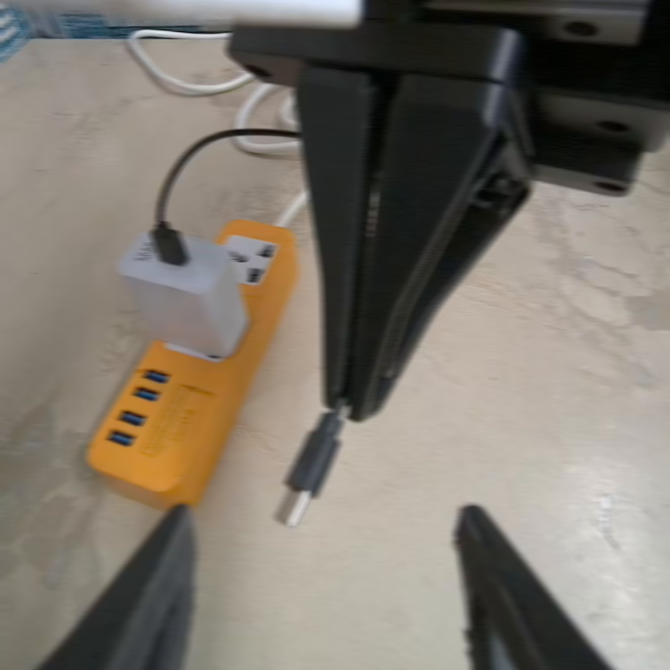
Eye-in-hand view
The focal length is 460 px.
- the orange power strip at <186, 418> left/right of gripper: left
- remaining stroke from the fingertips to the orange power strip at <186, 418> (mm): 100
